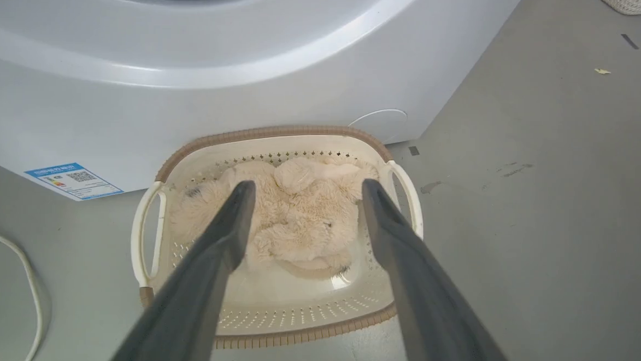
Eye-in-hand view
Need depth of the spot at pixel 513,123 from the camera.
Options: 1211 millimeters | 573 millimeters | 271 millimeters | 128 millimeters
573 millimeters
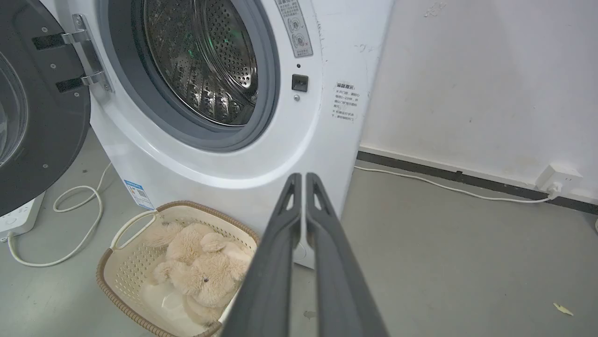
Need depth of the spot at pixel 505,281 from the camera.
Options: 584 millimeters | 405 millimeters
584 millimeters
